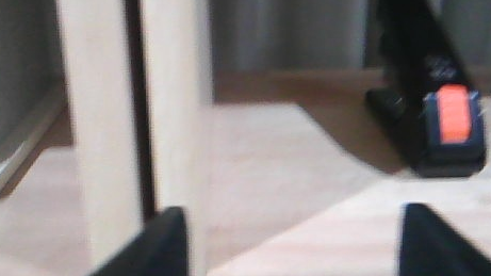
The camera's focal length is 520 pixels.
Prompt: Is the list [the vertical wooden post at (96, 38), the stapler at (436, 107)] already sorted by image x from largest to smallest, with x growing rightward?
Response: no

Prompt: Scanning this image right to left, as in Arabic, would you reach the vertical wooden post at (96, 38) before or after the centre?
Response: after

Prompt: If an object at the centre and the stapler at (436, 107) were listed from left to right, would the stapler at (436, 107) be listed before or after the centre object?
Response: after

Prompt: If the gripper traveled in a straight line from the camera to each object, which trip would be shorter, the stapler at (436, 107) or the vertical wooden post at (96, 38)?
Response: the vertical wooden post

